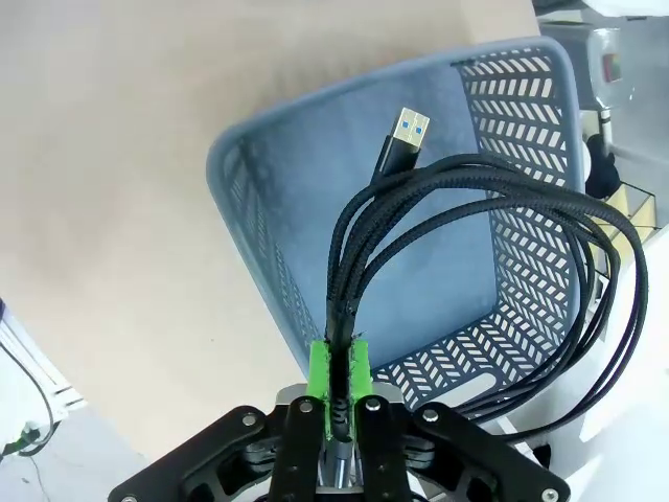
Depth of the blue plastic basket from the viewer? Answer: 40.2 cm
